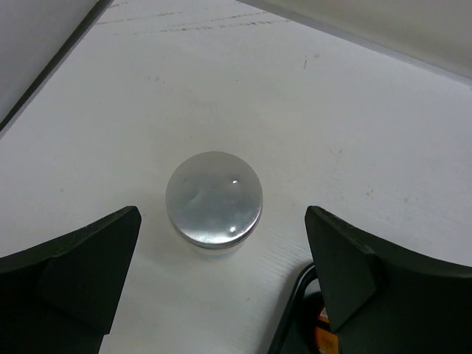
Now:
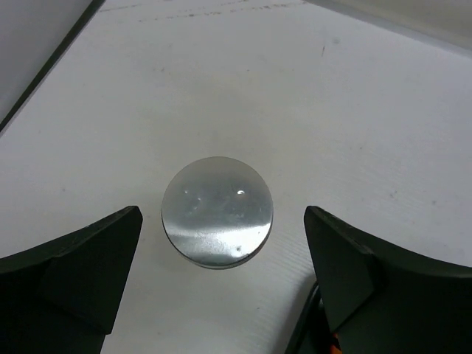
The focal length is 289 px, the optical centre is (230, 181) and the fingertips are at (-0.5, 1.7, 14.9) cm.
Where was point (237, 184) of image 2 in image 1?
[232, 175]
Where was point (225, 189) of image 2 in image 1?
[222, 179]
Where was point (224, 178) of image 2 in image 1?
[221, 169]
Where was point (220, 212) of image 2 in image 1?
[217, 200]
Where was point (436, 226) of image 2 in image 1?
[408, 221]
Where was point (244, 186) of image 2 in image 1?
[238, 177]
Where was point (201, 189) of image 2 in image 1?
[201, 179]
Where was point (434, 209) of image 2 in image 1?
[406, 207]
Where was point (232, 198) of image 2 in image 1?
[228, 188]
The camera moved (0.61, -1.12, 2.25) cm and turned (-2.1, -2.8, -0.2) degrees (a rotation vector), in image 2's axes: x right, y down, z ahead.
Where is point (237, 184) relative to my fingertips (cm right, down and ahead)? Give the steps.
Same point in image 1: (232, 175)
Lens distortion: small
Corrected for the turn = (232, 175) rotated by (2.1, 2.8, 0.2) degrees = (246, 164)
Parallax in y = 164 - 184 = -20 px
Pixels from centre = 164 - 181 = -17 px
Depth = (focal length * move down - pixels from centre * move ahead) / parallax = (289 * (-1.12) - (-17) * 2.25) / (-20) = (-323.68 - (-38.25)) / (-20) = -285.43 / (-20) = 14.3 cm
Right of the camera = (x - centre x) * depth / focal length = (237 - 230) * 14.3 / 289 = 0.3 cm
Down from the camera = (y - centre y) * depth / focal length = (184 - 181) * 14.3 / 289 = 0.1 cm
From the fingertips = (right, down, depth) - fingertips = (0.3, 0.1, 14.3) - (-0.5, 1.7, 14.9) = (0.8, -1.6, -0.6) cm
Is that point where the fingertips would close? maybe
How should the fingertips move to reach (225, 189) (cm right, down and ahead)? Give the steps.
Same point in image 1: (222, 179)
Lens distortion: small
Corrected for the turn = (222, 179) rotated by (2.1, 2.8, 0.2) degrees = (236, 168)
Parallax in y = 168 - 189 = -21 px
Pixels from centre = 168 - 181 = -13 px
Depth = (focal length * move down - pixels from centre * move ahead) / parallax = (289 * (-1.12) - (-13) * 2.25) / (-21) = (-323.68 - (-29.25)) / (-21) = -294.43 / (-21) = 14.0 cm
Right of the camera = (x - centre x) * depth / focal length = (225 - 230) * 14.0 / 289 = -0.2 cm
Down from the camera = (y - centre y) * depth / focal length = (189 - 181) * 14.0 / 289 = 0.4 cm
From the fingertips = (right, down, depth) - fingertips = (-0.2, 0.4, 14.0) - (-0.5, 1.7, 14.9) = (0.3, -1.3, -0.9) cm
Is that point where the fingertips would close? maybe
